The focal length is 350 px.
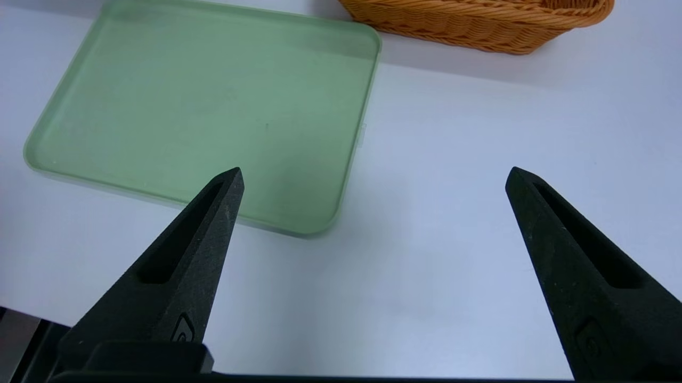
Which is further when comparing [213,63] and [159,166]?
[213,63]

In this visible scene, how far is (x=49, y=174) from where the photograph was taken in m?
0.398

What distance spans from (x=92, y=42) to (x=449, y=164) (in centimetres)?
48.6

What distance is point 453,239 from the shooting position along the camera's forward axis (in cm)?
34.4

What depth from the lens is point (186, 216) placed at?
0.303ft

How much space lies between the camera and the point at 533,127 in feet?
1.239

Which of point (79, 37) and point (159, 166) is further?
point (79, 37)

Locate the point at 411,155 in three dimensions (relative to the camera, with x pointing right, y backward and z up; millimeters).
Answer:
(73, -377, 42)

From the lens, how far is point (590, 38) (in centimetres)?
40.9

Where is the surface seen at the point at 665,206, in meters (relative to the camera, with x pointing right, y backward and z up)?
(0.320, -0.340, -0.013)

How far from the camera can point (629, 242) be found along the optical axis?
332mm

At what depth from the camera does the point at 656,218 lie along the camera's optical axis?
0.337 meters

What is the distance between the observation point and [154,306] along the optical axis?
0.067 m

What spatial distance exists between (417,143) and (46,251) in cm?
42.0

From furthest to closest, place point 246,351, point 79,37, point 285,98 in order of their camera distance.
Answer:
point 79,37 → point 285,98 → point 246,351

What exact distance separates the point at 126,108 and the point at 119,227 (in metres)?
0.150

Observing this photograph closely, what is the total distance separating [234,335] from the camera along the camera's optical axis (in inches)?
12.98

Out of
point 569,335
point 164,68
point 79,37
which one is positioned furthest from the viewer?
point 79,37

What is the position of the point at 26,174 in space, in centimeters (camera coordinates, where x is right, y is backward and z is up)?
(-37.2, -40.2, 2.3)

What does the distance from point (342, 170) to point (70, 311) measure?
313 mm

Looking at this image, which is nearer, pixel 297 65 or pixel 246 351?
pixel 246 351

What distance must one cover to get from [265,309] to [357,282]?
0.093 m

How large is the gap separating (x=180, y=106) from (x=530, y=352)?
454 mm
